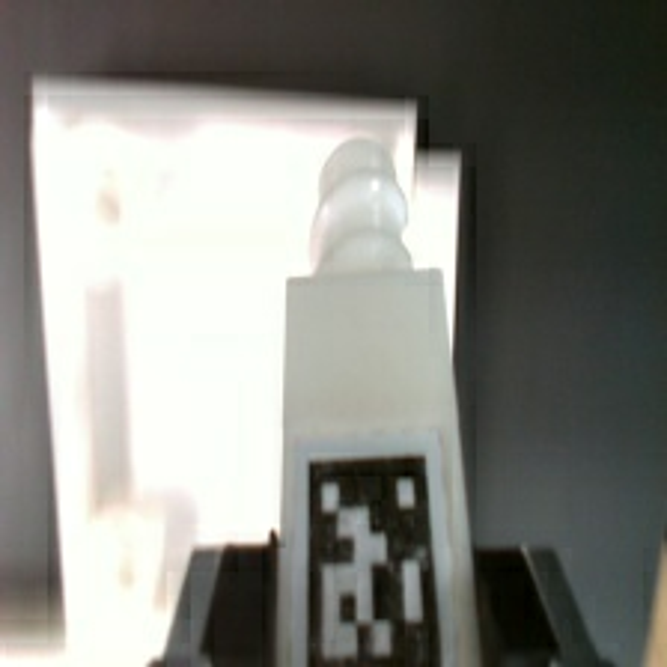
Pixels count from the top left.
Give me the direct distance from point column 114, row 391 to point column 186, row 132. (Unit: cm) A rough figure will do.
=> The distance separating point column 114, row 391 and point column 186, row 132 is roughly 9 cm.
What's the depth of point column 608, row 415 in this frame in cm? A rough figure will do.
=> Measured from the camera, point column 608, row 415 is 28 cm away.
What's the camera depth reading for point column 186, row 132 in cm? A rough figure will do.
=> The distance from the camera to point column 186, row 132 is 23 cm.
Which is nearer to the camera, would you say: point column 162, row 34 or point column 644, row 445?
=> Of point column 162, row 34 and point column 644, row 445, the shallower in depth is point column 162, row 34.
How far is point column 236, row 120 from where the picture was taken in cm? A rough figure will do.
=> Along the camera's viewing axis, point column 236, row 120 is 23 cm out.
